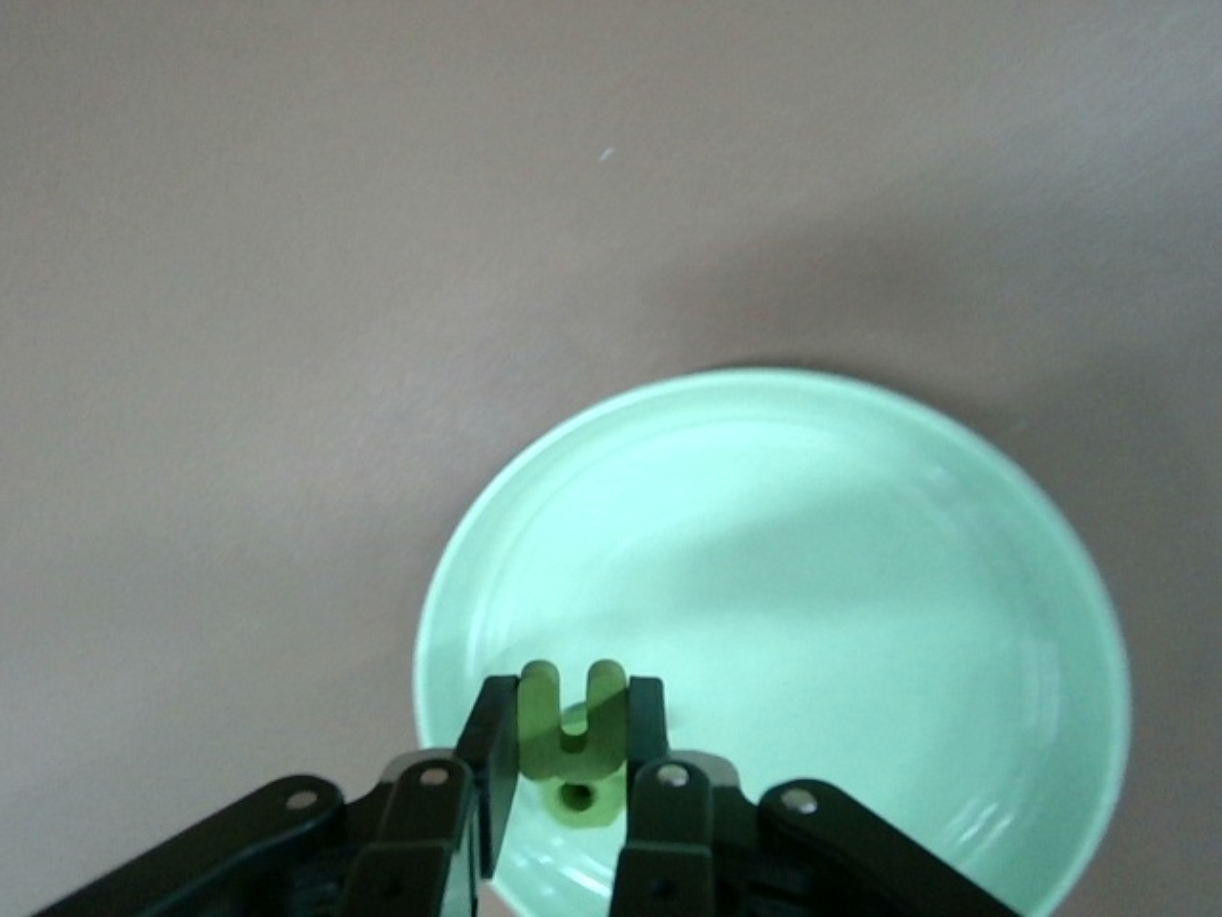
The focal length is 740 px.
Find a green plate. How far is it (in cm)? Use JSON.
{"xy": [863, 610], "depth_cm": 22.3}
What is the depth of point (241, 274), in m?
0.24
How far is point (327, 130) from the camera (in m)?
0.23
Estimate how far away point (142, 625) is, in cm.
27.0
